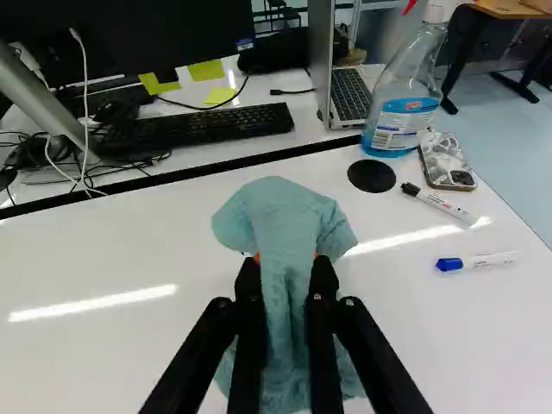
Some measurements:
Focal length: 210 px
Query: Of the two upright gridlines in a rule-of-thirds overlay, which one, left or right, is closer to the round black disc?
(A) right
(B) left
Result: A
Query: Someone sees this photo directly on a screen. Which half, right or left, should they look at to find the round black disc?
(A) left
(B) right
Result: B
